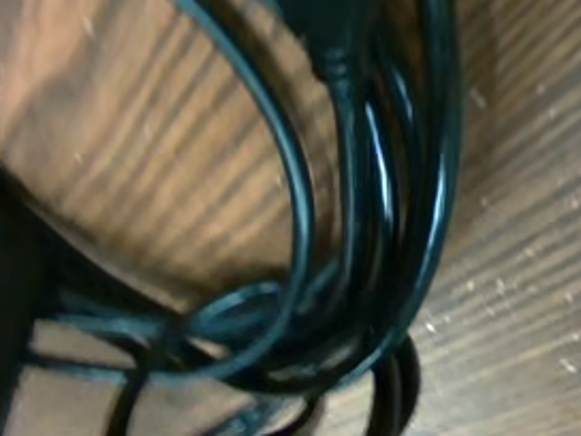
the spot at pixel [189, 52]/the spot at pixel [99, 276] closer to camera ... spot at pixel [189, 52]
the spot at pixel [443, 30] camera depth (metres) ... 0.09
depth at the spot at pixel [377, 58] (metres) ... 0.10
